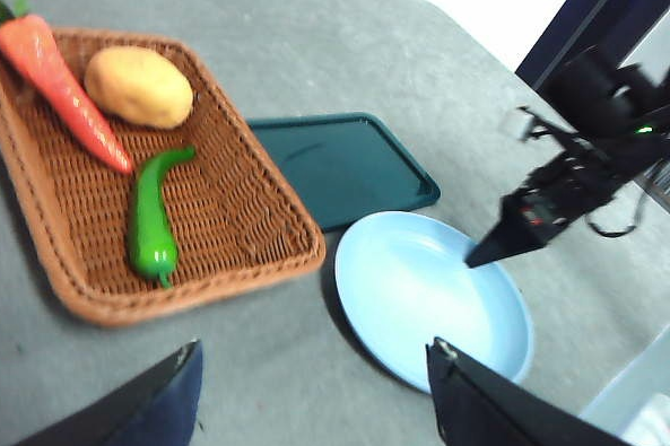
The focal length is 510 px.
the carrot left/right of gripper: left
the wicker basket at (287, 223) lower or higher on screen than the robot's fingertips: higher
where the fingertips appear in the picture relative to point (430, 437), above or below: above
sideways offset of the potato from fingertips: 0.151m left
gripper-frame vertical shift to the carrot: 0.059m up
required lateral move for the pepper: left
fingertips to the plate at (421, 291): 0.399m
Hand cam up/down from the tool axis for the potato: up
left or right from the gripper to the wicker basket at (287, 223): left
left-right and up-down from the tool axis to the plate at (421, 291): 0.103m right; 0.144m down
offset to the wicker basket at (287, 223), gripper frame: 0.025m left; 0.052m down; 0.293m forward
